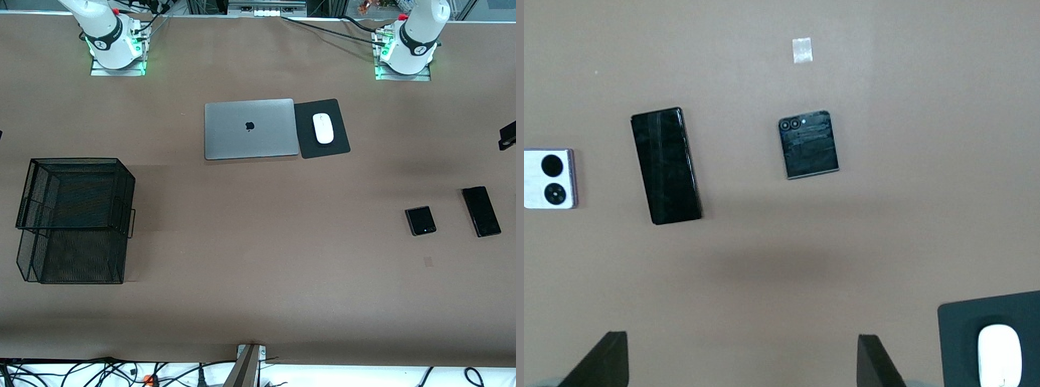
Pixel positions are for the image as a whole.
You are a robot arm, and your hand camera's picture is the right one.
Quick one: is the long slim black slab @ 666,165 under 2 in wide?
no
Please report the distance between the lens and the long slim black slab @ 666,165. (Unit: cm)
53.8 cm
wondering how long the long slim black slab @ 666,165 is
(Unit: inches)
6.1 in
